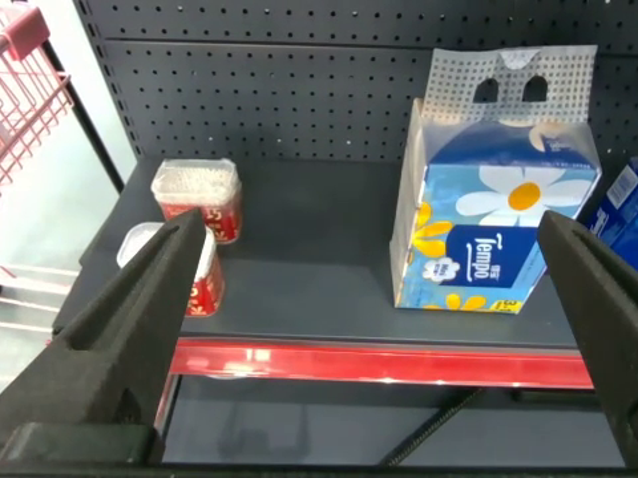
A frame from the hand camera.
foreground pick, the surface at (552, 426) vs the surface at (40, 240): the surface at (552, 426)
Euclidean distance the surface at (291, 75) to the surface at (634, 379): 53.6 centimetres
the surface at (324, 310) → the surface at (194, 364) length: 14.8 centimetres
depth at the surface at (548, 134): 34.2 centimetres
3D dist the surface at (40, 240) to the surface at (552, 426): 128.5 centimetres
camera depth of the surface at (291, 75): 55.5 centimetres
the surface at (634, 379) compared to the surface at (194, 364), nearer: the surface at (634, 379)
